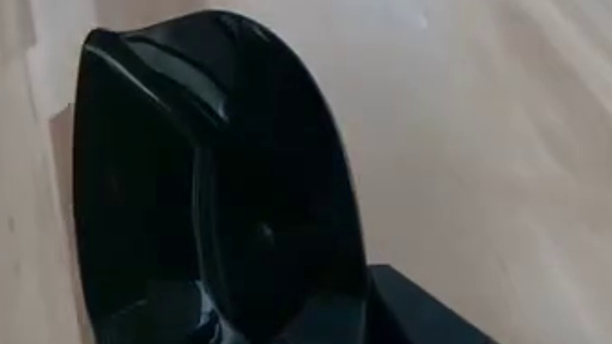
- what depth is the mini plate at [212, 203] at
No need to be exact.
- Approximately 13 centimetres
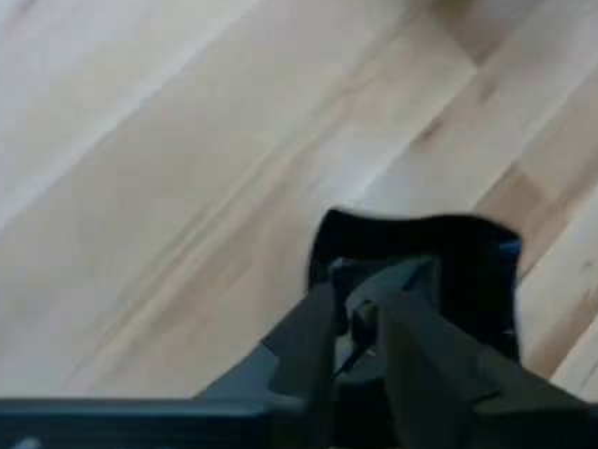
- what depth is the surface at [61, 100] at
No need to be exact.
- Approximately 18 centimetres
